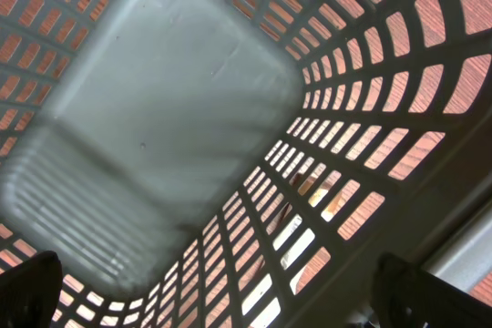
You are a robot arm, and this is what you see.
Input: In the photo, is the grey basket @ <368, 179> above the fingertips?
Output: Yes.
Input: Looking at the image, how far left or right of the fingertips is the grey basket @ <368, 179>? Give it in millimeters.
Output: Best guess: 82 millimeters to the right.
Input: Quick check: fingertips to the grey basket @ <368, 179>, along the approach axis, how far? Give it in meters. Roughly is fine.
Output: Estimated 0.06 meters.
